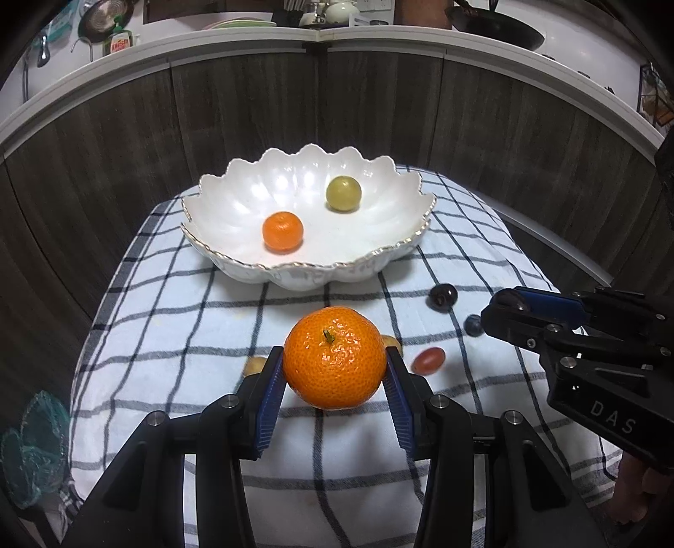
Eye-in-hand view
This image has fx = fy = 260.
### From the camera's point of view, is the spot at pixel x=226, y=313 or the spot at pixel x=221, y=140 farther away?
spot at pixel x=221, y=140

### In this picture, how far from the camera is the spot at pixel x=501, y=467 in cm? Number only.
4.7

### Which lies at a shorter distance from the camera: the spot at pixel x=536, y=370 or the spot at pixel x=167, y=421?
spot at pixel x=167, y=421

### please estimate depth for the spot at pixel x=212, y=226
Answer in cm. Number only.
27.1

